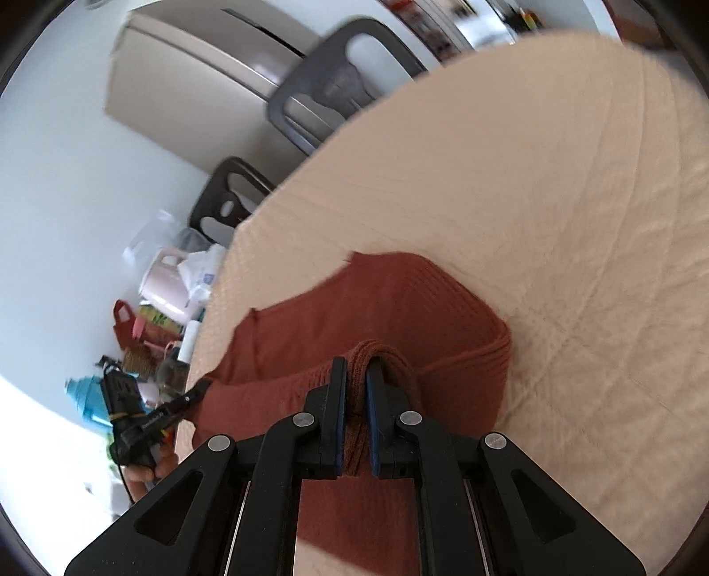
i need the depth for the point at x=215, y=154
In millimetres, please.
I'd say 1029 mm.
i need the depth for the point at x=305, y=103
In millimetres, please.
I'd say 800 mm.
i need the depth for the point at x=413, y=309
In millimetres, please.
I'd say 148 mm.
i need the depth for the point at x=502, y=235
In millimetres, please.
I'd say 132 mm.
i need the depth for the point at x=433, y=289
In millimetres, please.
I'd say 146 mm.
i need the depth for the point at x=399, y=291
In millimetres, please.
I'd say 162 mm.
